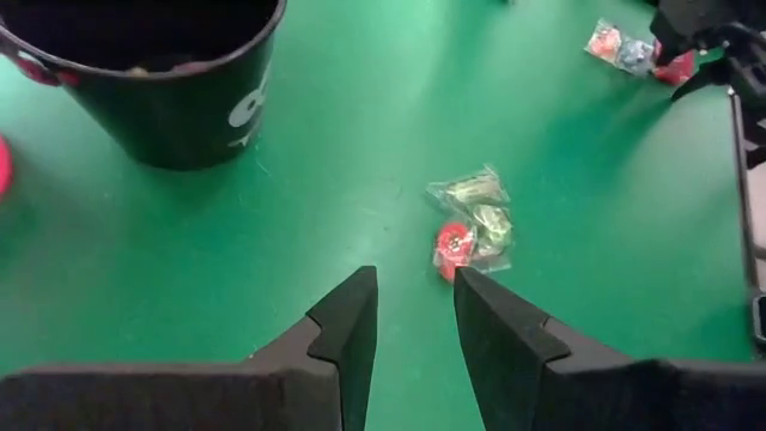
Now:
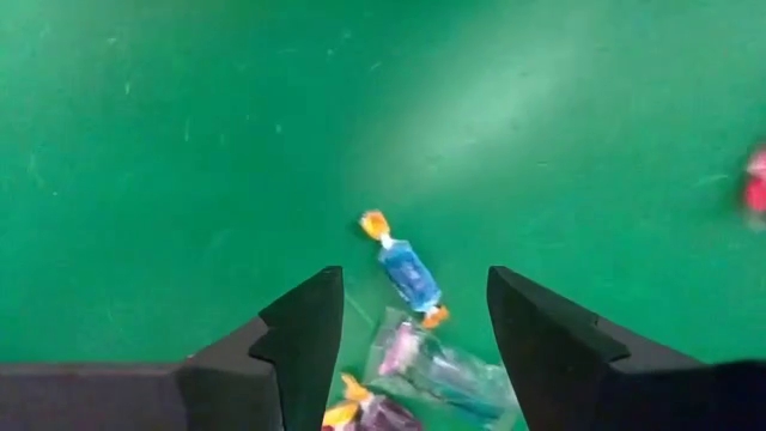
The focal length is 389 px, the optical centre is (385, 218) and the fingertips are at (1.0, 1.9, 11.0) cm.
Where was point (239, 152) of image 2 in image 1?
out of view
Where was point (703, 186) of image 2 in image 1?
[417, 282]
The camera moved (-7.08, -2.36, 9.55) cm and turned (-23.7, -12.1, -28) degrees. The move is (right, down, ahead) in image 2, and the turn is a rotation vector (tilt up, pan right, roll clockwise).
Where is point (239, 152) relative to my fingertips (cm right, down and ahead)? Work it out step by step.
Same point in image 1: out of view, so can't triangulate
Depth by eye: about 16.4 cm
Right of the camera = (x - centre x) * depth / focal length = (239 - 385) * 16.4 / 389 = -6.2 cm
Down from the camera = (y - centre y) * depth / focal length = (152 - 218) * 16.4 / 389 = -2.8 cm
Offset = (right, down, depth) - fingertips = (-6.2, -2.8, 16.4) - (1.0, 1.9, 11.0) = (-7.2, -4.7, 5.4) cm
Between the fingers? no
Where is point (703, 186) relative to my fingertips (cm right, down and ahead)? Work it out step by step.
Same point in image 1: (417, 282)
Lens distortion: small
Corrected for the turn = (417, 282) rotated by (23.7, 12.1, 28) degrees = (505, 153)
Parallax in x = 505 - 703 = -198 px
Pixels from centre = 505 - 385 = 120 px
Depth = (focal length * move right - pixels from centre * move ahead) / parallax = (389 * (-7.08) - 120 * 9.55) / (-198) = (-2754.12 - 1146) / (-198) = -3900.12 / (-198) = 19.7 cm
Right of the camera: about 16.3 cm
Down from the camera: about -1.7 cm
Offset = (right, down, depth) - fingertips = (16.3, -1.7, 19.7) - (1.0, 1.9, 11.0) = (15.3, -3.6, 8.7) cm
Between the fingers? no
